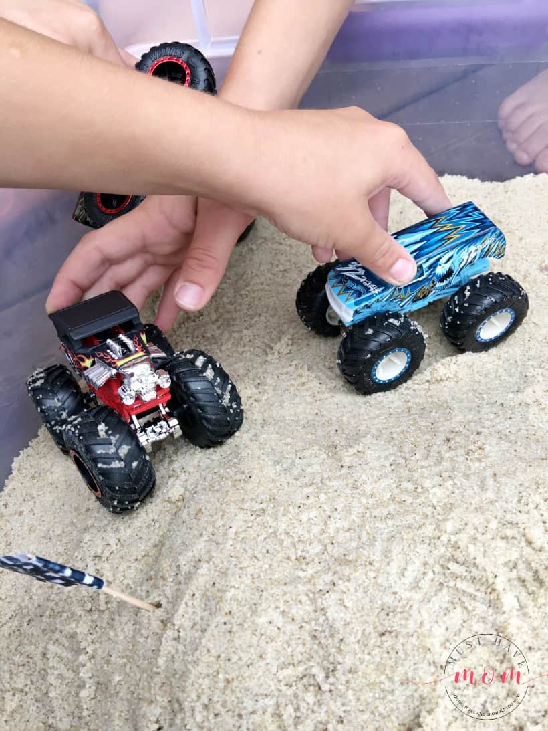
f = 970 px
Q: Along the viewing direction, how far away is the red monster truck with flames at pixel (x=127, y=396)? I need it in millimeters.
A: 355mm, roughly.
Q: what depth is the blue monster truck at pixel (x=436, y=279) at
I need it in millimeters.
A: I'd estimate 385mm.
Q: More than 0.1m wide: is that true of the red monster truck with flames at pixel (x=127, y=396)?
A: No.
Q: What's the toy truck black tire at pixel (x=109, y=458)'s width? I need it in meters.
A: 0.024m wide.
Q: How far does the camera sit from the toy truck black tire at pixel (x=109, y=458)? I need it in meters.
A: That's 0.344m.
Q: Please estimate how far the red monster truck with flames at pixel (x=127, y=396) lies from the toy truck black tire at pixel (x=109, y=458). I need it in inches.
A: About 1.0in, straight-line.
